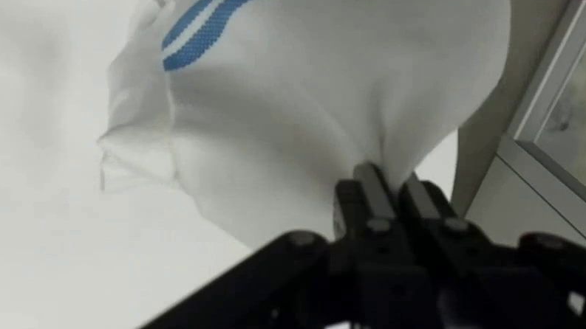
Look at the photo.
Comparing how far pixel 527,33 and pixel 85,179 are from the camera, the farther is pixel 527,33.
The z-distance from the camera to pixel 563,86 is 1.347 meters.
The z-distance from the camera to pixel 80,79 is 0.479 meters.
